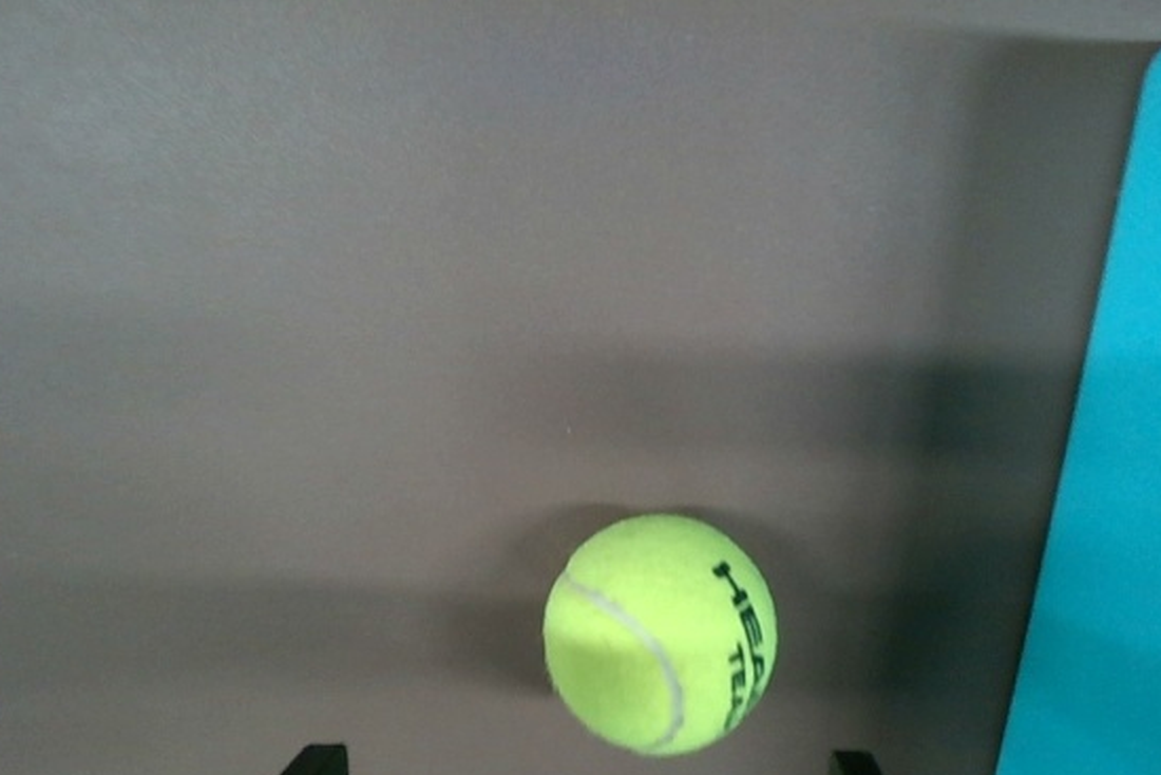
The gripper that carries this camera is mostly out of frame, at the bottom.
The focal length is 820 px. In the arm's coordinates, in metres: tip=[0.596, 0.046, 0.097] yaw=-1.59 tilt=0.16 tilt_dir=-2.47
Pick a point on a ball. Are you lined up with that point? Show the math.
Ball: pixel (659, 613)
Spot straight below the gripper: (587, 679)
Gap right in the picture ≈ 0.018 m
Gap up in the picture ≈ 0.017 m
Picture right, in the arm's axes = (cos(yaw), sin(yaw)) = (cos(-1.59), sin(-1.59)) = (-0.019, -1.000)
Picture up, in the arm's axes = (-sin(yaw), cos(yaw)) = (1.000, -0.019)
Move = gap right × picture right + gap up × picture up = 0.018 × (-0.019, -1.000) + 0.017 × (1.000, -0.019) = (0.017, -0.018) m
New position = tip + move = (0.596, 0.046) + (0.017, -0.018) = (0.613, 0.028) m
Length of the move = √(0.017² + (-0.018)²) = 0.025 m
Lined up (within 0.02 m)? 0.025 ≥ 0.02, so no
